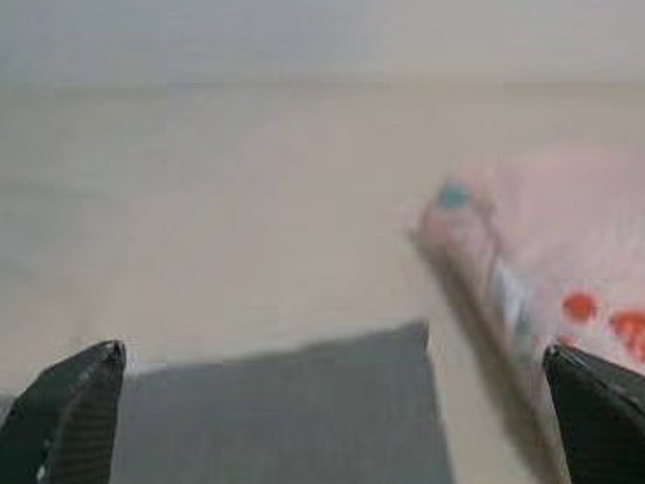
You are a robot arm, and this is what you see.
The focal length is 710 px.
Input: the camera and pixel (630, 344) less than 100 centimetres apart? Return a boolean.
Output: true
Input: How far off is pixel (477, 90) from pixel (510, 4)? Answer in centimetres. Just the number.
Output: 11.3
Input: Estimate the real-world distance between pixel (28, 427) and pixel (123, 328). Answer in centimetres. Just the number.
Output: 58.5
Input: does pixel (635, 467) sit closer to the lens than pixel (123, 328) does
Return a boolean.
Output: true
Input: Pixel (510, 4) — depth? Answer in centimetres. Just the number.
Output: 89.0
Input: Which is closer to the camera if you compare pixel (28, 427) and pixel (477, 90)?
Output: pixel (28, 427)
